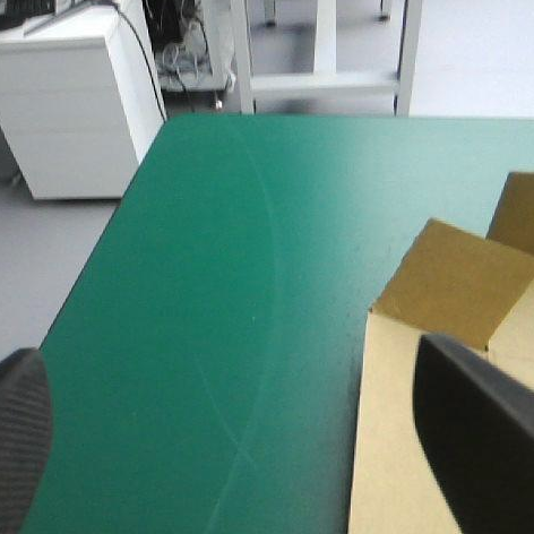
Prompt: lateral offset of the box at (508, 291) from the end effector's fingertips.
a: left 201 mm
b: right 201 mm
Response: b

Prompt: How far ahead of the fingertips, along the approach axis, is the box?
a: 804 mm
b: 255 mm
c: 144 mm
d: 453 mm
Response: b

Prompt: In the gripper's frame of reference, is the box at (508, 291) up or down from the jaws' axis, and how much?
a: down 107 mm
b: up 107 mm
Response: a

